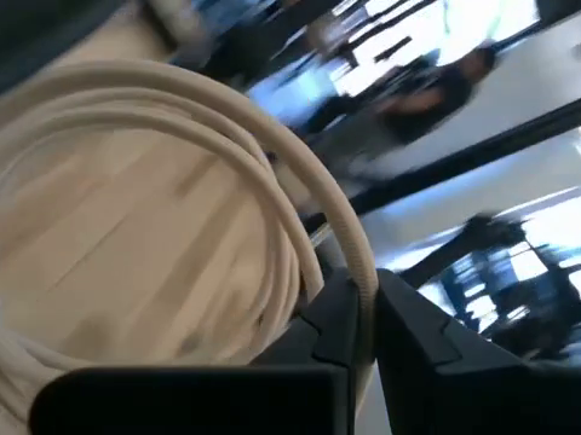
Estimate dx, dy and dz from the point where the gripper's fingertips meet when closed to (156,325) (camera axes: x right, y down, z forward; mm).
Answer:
(-183, 113, 389)

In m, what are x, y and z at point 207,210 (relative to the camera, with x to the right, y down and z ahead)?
(-0.135, -0.011, 0.666)

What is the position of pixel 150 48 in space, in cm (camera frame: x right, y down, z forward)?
(-23.8, -29.0, 70.1)

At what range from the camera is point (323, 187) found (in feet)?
0.33

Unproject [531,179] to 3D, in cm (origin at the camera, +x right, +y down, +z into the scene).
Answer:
(269.4, -42.7, 411.4)

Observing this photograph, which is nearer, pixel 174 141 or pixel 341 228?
pixel 341 228

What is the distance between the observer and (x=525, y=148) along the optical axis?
2.137 feet

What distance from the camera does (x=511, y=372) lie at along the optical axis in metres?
0.04

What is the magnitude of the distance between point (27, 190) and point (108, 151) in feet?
0.41

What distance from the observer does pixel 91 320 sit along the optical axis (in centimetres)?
43.2

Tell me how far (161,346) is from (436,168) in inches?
21.49

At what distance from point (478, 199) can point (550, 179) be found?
0.78m

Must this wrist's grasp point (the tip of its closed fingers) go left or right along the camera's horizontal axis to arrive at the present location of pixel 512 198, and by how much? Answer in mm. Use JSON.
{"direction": "right", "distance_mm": 2524}

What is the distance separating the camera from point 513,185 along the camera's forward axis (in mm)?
4205

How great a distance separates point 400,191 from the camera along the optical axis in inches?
29.58

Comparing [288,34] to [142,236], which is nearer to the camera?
[142,236]

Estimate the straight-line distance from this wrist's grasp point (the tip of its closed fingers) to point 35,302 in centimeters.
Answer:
39.4

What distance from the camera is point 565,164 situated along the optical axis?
3.95m

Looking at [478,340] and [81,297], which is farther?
[81,297]

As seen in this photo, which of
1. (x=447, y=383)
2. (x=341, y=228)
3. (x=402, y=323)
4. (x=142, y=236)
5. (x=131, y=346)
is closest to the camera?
(x=447, y=383)

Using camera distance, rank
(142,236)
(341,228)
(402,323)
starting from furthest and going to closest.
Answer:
1. (142,236)
2. (341,228)
3. (402,323)

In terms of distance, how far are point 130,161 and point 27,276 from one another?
0.21m

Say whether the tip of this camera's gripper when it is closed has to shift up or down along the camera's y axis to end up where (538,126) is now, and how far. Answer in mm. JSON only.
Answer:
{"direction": "up", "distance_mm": 178}

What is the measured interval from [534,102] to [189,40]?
4.13 metres

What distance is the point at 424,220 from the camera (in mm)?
4717

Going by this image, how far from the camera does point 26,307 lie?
0.39 metres

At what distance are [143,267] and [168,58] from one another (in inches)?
15.77
